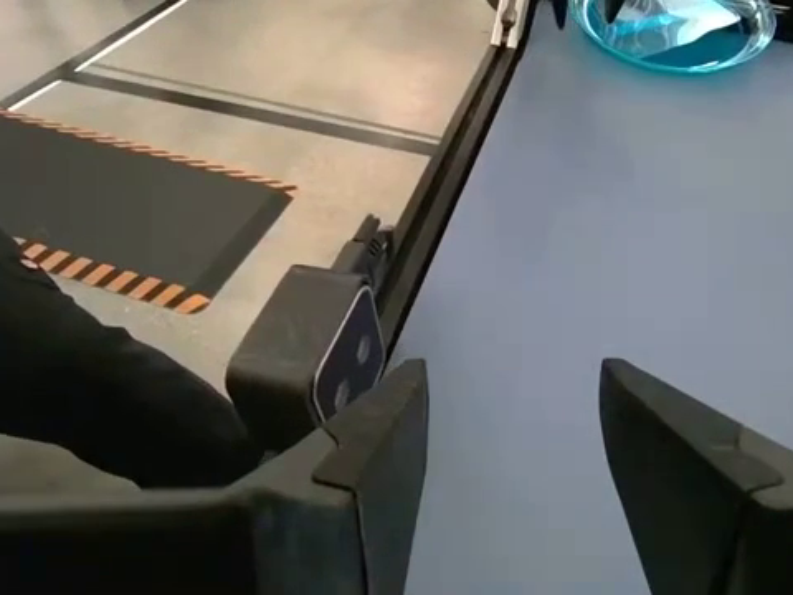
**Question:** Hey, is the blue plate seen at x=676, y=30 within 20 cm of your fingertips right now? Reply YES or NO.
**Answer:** NO

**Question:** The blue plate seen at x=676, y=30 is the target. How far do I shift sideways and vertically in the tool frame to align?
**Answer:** right: 14.1 cm / up: 10.3 cm

